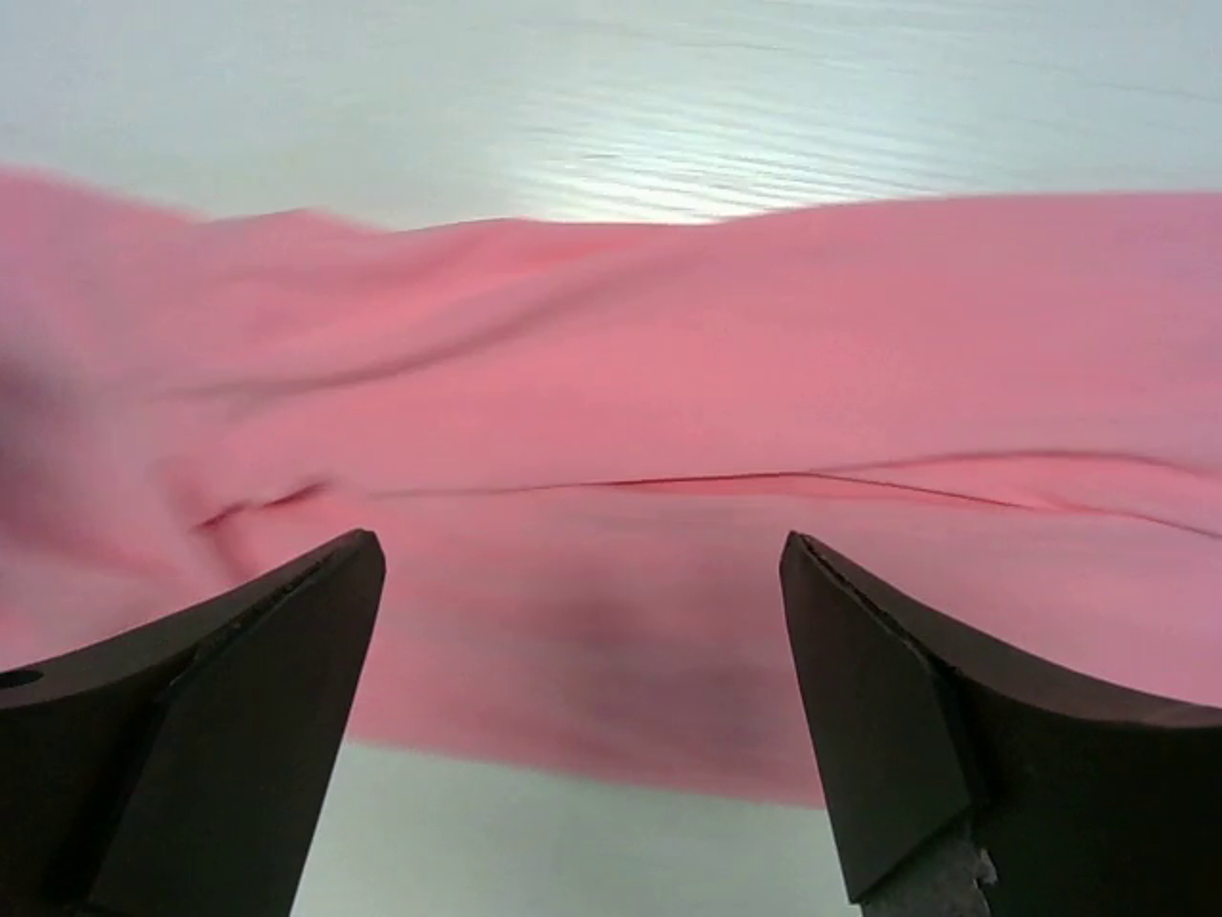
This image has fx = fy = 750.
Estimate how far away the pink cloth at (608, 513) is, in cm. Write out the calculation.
True size: about 19.6 cm
Opposite edges: (604, 777), (614, 226)
Size in the image = sqrt((614 - 604)^2 + (777 - 226)^2) = 551 px
Depth = focal length * true size / size in the image = 750 * 19.6 / 551 = 26.7 cm
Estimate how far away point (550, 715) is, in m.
0.28
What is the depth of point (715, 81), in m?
0.24
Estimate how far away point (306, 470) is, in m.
0.28
